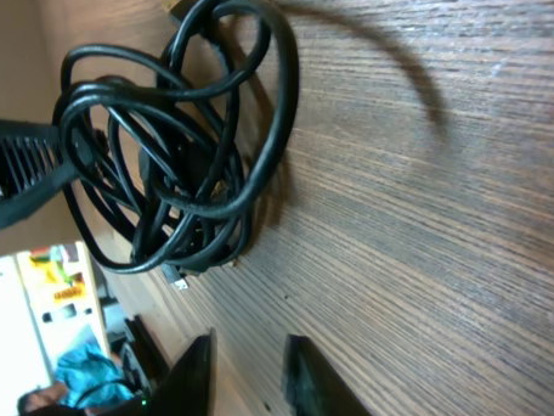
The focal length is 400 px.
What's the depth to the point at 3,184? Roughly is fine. The point at 3,184 has a depth from the camera of 0.21 metres.
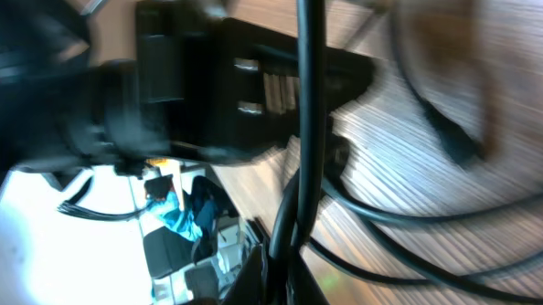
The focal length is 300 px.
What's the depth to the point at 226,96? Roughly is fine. The point at 226,96 has a depth from the camera of 0.13 metres.
